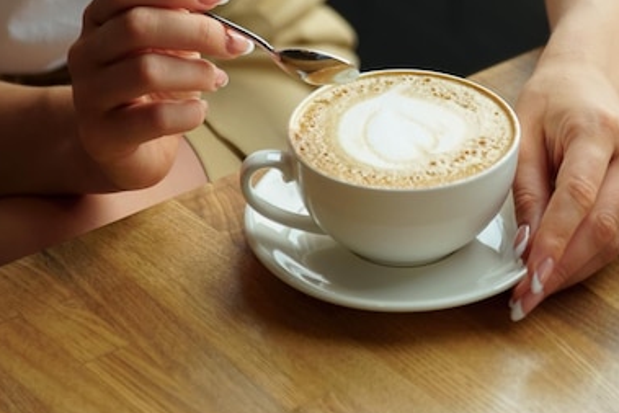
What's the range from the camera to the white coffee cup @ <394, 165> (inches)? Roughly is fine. Maybe 36 inches.
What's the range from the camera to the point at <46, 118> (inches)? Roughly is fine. Maybe 43 inches.
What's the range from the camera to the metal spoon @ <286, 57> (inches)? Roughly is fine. Maybe 39 inches.
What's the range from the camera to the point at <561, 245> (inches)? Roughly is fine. Maybe 36 inches.
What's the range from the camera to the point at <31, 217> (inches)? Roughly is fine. Maybe 42 inches.
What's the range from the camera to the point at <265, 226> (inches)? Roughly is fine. Maybe 38 inches.
